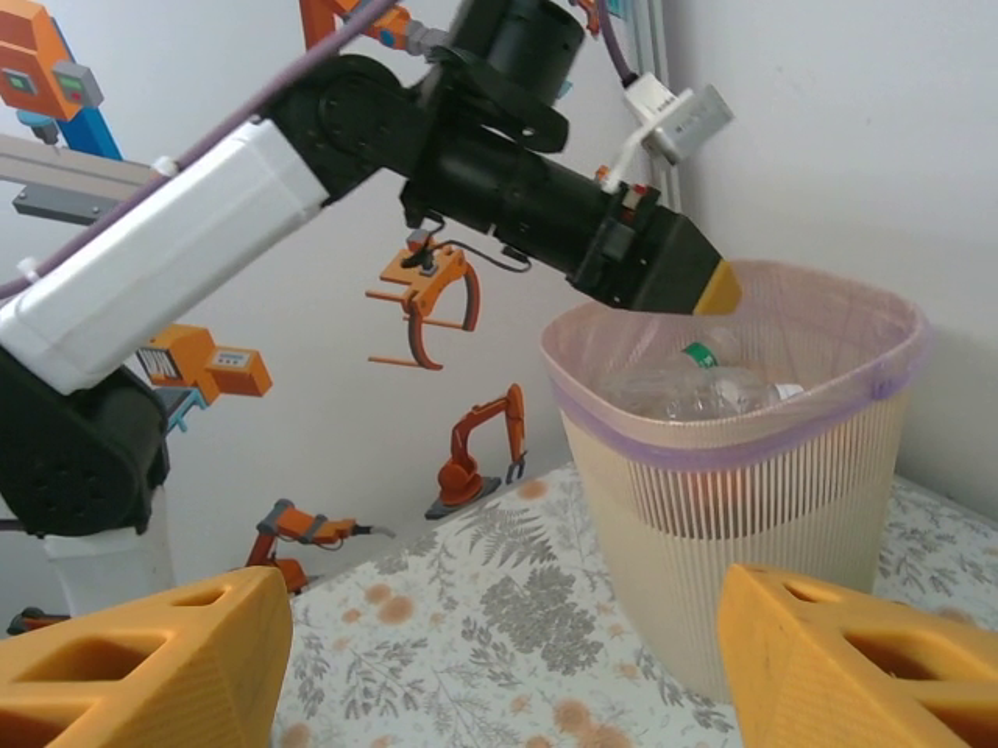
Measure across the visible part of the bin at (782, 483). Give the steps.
True size: about 23.9 cm
Edges: (595, 520), (900, 431)
Size in the image = sqrt((900 - 595)^2 + (520 - 431)^2) = 318 px
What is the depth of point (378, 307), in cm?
76.5
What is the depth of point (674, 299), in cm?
34.0
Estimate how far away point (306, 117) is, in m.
0.309
